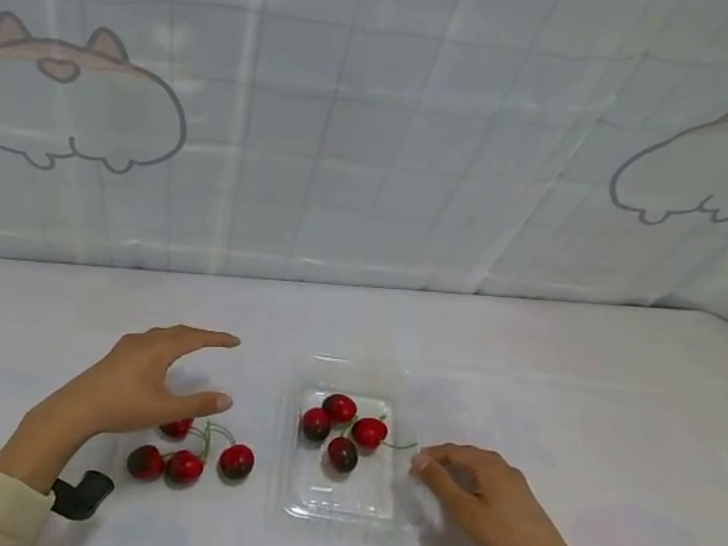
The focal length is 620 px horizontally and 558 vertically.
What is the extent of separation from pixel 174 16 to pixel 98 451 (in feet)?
1.418

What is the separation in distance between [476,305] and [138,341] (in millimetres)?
425

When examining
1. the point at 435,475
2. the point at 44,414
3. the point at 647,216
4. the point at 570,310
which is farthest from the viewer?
the point at 570,310

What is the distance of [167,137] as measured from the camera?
21.84 inches

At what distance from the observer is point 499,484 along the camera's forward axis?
0.526 meters

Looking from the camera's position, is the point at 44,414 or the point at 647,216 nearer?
the point at 44,414

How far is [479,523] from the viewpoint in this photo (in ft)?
1.661

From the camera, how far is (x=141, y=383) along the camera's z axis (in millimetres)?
449

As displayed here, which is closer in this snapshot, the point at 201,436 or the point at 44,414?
the point at 44,414

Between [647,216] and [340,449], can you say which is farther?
[647,216]

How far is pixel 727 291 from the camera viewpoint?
2.668 feet

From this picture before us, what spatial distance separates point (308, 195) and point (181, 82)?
17.9cm

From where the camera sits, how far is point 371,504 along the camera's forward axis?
0.588 meters

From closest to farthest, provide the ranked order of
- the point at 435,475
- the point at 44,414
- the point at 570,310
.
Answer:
the point at 44,414 < the point at 435,475 < the point at 570,310

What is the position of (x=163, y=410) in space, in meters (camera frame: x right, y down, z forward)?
(-0.149, 0.114, 0.451)

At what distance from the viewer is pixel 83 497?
44.7 cm

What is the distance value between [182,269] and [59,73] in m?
0.299

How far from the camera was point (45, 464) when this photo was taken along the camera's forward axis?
1.302 feet

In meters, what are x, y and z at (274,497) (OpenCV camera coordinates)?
(-0.081, 0.224, 0.566)

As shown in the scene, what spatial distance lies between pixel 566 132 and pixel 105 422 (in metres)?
0.466

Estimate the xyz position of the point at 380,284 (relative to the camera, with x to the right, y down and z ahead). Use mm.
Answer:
(18, 15, 770)

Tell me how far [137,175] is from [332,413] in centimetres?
32.2

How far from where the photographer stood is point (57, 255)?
697mm
